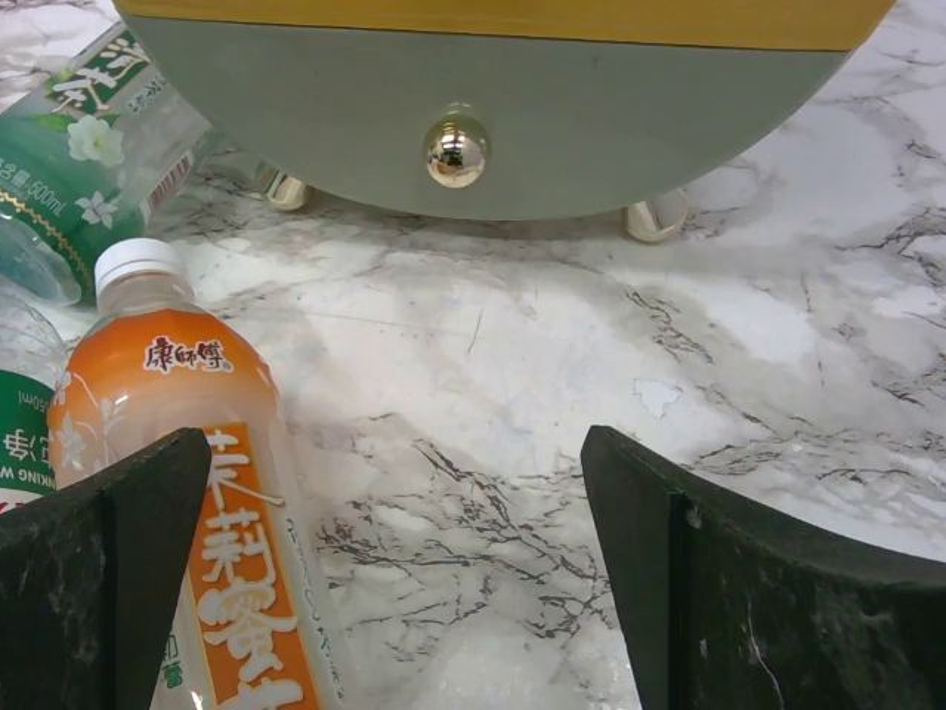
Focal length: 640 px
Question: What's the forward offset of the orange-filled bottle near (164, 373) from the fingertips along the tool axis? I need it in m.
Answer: 0.021 m

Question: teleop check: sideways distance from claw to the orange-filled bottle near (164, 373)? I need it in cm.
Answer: 5.8 cm left

